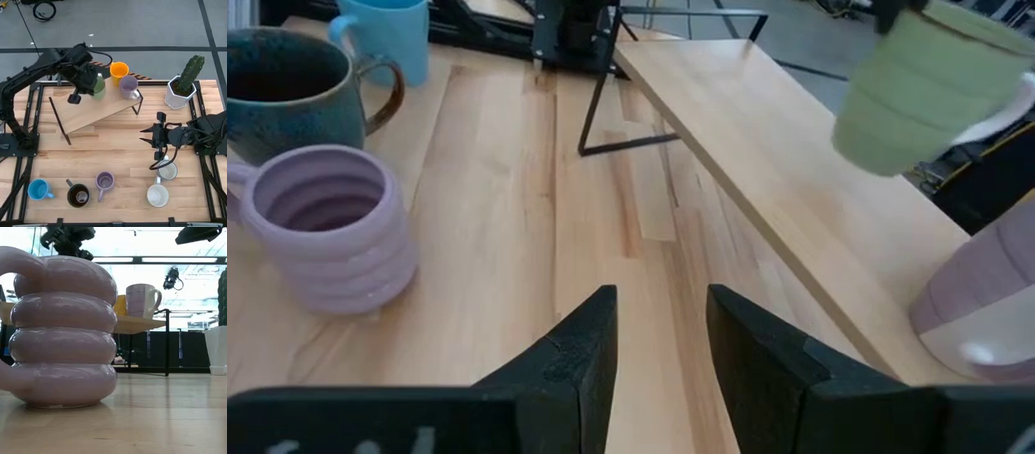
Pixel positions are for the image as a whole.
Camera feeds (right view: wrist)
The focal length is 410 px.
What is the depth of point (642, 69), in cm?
38.0
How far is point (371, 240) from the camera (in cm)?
26.3
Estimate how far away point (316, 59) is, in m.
0.339
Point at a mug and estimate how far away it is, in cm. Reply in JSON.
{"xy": [916, 93], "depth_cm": 26.3}
